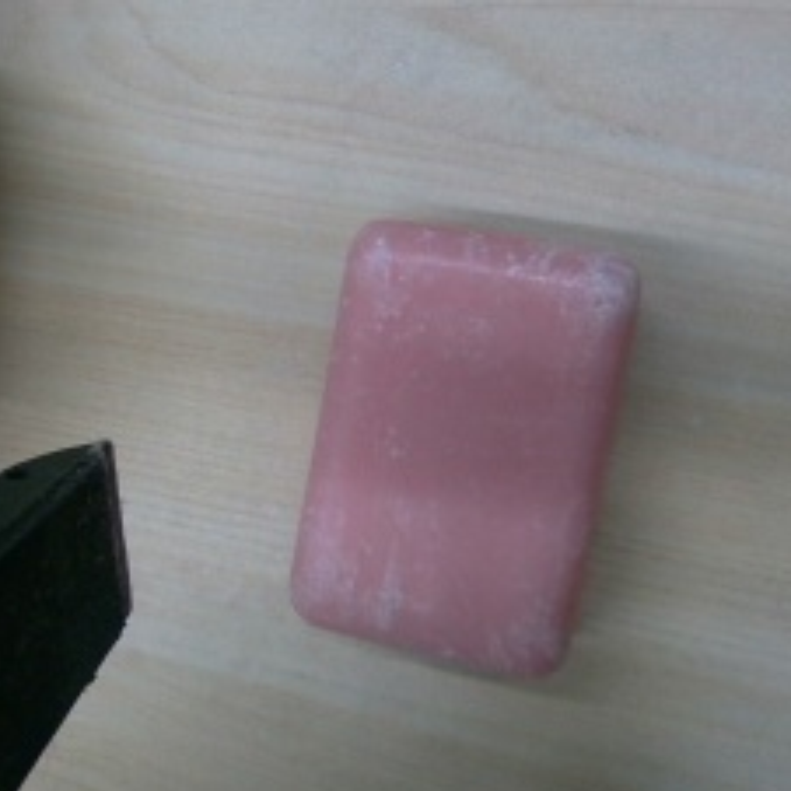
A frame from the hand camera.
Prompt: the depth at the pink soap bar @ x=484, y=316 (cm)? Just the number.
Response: 13.2

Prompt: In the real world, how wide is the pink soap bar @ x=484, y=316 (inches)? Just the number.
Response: 1.9

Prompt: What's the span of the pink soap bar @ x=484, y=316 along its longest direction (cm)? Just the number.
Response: 7.5

